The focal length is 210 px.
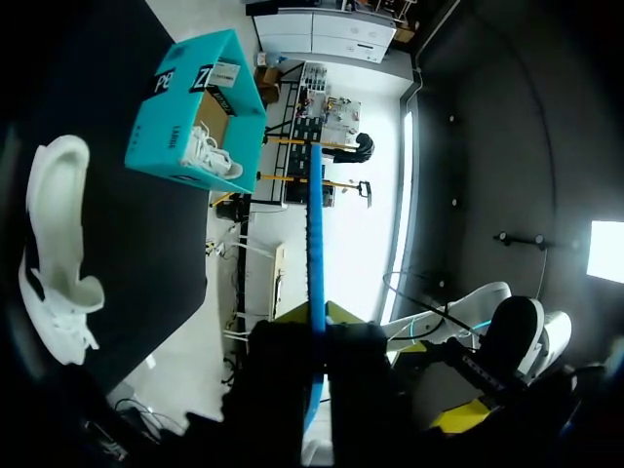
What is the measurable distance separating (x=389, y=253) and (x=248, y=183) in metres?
2.982

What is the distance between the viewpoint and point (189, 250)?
51.7cm

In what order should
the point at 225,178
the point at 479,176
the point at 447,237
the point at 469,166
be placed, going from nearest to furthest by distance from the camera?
1. the point at 225,178
2. the point at 479,176
3. the point at 469,166
4. the point at 447,237

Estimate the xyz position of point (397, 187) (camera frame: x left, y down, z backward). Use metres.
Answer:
(-1.323, -0.685, -3.157)

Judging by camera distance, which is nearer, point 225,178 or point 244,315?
point 225,178

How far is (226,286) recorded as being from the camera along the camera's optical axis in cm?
267.8

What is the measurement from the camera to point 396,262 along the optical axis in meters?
2.983

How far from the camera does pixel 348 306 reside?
3221 mm

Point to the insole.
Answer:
[314,234]

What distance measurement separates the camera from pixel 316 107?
2892 millimetres

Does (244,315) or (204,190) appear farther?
(244,315)

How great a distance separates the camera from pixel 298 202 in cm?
269.5

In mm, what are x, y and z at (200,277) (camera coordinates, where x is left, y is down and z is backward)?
(386, 159, -588)

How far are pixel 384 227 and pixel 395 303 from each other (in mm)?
1235

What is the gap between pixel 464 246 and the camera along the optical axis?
2546 mm

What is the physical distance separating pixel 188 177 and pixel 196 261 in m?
0.323

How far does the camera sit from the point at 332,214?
3116mm

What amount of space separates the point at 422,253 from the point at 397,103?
9.036ft
